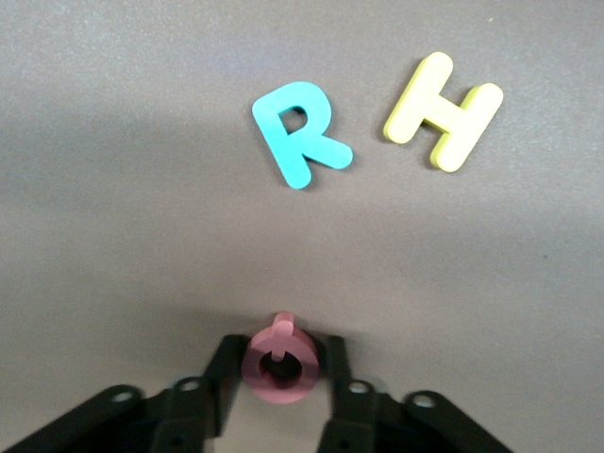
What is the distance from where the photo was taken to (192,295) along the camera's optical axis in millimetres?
148

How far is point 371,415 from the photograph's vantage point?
0.102m

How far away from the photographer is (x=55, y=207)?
14.0 centimetres

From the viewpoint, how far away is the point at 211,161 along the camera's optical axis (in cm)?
13.5

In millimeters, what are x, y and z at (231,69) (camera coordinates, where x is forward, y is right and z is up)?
(127, -26, 56)

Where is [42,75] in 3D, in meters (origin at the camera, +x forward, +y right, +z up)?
(0.128, -0.093, 0.055)

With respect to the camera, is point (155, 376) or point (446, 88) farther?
point (155, 376)

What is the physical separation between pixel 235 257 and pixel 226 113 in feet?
0.177

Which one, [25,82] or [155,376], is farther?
[155,376]

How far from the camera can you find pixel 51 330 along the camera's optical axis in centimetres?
15.3

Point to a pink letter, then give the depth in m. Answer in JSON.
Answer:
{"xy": [276, 364], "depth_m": 0.153}

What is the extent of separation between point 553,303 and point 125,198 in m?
0.174

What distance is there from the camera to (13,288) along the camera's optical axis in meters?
0.148

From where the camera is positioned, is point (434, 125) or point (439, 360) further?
point (439, 360)

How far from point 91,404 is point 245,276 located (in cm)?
6.5

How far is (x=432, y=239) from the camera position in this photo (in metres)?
0.141

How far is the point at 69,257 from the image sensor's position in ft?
0.475
